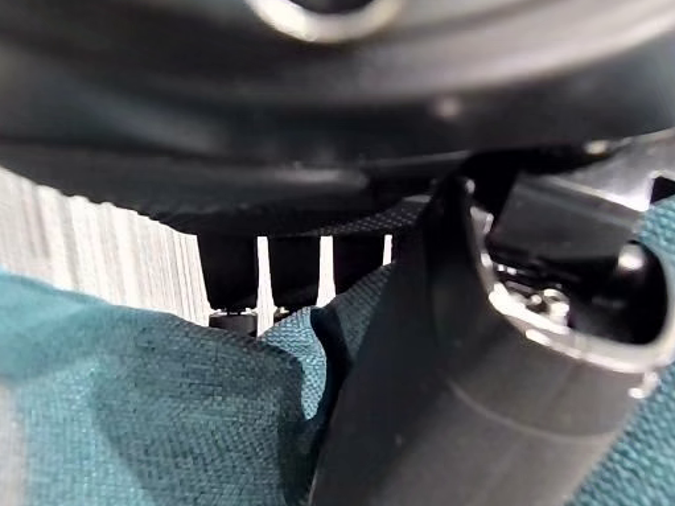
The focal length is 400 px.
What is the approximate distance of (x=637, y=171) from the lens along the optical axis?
0.06m

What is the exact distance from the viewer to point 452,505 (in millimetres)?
67

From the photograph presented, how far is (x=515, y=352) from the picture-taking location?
2.17 inches

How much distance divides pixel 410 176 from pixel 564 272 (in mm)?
30

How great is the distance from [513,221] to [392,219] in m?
0.03

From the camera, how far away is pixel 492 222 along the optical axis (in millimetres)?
65

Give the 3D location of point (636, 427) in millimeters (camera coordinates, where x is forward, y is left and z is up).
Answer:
(72, -55, -32)

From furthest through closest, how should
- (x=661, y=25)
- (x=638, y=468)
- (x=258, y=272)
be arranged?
(x=258, y=272) > (x=638, y=468) > (x=661, y=25)

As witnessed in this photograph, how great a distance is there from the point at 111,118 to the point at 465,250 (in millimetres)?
53

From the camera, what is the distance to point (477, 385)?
59 mm

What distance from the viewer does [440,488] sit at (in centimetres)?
6.6

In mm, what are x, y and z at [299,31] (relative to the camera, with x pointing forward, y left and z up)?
(49, 5, 26)

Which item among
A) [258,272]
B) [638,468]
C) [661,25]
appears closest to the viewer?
[661,25]

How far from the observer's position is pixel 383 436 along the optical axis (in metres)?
0.07

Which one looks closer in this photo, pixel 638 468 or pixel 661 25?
pixel 661 25

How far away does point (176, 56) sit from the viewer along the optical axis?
0.05 metres

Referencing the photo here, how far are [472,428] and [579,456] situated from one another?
0.02 m

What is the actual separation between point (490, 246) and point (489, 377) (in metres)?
0.02

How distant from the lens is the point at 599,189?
0.201 ft

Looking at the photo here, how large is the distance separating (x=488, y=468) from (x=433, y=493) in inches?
0.44

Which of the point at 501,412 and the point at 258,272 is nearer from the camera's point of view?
the point at 501,412

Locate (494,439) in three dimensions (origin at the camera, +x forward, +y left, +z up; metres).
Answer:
(0.061, -0.024, -0.029)

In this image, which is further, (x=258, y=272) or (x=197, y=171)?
(x=258, y=272)
